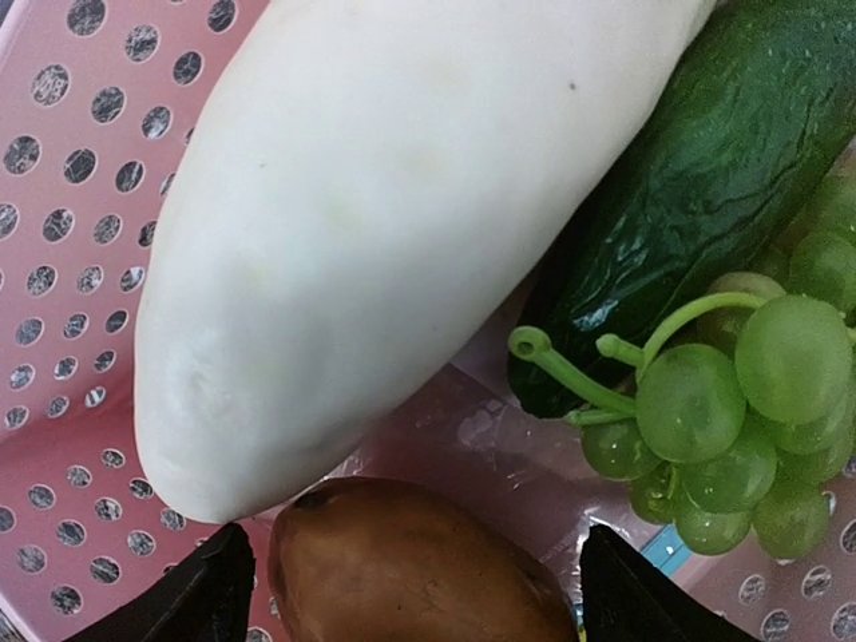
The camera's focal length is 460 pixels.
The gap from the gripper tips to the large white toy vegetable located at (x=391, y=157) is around 0.08 m.
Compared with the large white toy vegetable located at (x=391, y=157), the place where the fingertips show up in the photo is lower.
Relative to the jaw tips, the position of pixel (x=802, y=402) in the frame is higher.
